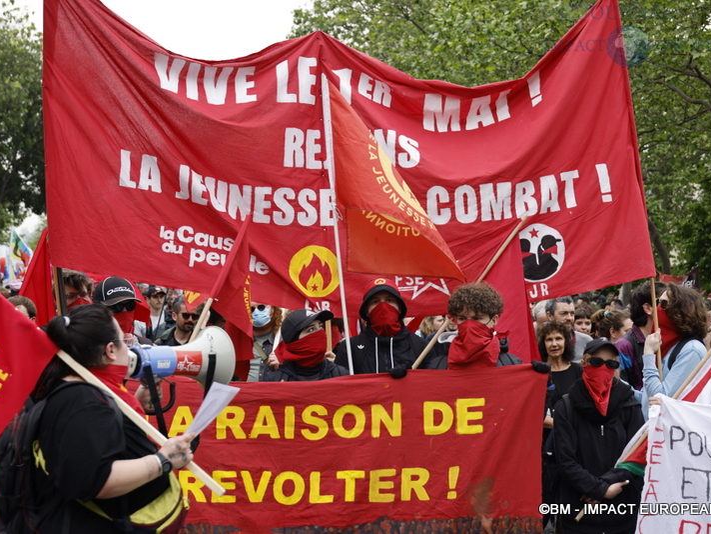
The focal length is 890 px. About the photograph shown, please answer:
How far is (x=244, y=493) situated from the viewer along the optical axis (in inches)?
185

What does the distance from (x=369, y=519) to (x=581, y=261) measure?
85.7 inches

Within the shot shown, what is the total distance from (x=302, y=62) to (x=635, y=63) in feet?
42.6

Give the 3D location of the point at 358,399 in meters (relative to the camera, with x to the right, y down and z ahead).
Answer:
(0.02, 0.71, 4.79)

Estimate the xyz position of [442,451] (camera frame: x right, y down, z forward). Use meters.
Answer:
(0.47, 0.98, 4.77)

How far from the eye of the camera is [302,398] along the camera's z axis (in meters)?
4.78

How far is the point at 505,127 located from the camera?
6.07 meters

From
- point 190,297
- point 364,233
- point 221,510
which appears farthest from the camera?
point 190,297

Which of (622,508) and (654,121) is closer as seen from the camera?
(622,508)

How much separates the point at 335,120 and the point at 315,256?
0.87m

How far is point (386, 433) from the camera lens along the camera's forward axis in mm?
4781

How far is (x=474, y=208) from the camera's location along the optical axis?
234 inches

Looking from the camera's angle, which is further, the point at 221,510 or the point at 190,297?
the point at 190,297

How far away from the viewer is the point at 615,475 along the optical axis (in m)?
4.79

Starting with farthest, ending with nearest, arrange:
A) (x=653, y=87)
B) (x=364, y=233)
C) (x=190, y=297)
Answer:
1. (x=653, y=87)
2. (x=190, y=297)
3. (x=364, y=233)

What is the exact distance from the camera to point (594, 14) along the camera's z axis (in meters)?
5.80

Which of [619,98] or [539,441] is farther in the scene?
[619,98]

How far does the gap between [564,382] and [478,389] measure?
4.44 feet

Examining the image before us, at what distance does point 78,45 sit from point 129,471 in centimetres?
324

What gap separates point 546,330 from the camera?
606cm

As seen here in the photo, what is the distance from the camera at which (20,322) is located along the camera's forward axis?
122 inches

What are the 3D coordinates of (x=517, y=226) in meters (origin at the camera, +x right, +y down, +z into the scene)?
(0.98, -0.24, 5.40)

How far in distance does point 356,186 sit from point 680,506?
2522mm
